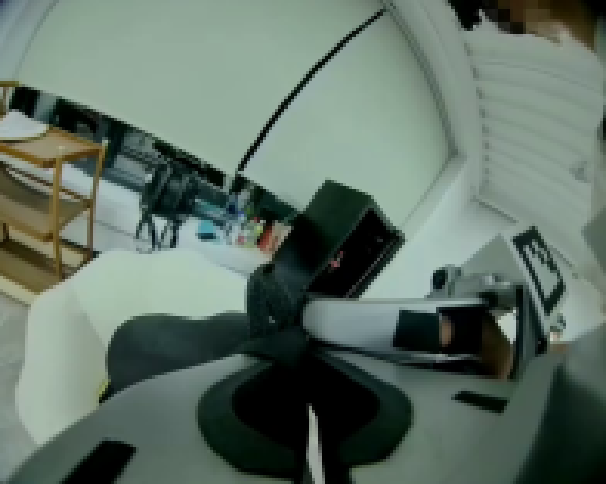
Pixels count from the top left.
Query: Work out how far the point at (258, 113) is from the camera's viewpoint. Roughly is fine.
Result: Close to 79 cm.
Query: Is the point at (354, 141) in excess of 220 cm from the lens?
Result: no
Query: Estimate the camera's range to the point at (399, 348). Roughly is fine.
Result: Around 7 cm.
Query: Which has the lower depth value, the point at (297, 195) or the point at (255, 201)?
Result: the point at (297, 195)
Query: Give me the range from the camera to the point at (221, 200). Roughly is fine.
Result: It's about 142 cm away.
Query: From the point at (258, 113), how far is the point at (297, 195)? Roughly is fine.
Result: Just about 54 cm.
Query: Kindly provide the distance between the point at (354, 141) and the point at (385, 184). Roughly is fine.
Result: Best guess: 52 cm.
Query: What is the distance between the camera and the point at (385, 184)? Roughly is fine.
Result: About 141 cm.
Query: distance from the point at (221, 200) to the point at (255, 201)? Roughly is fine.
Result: I'd say 32 cm.
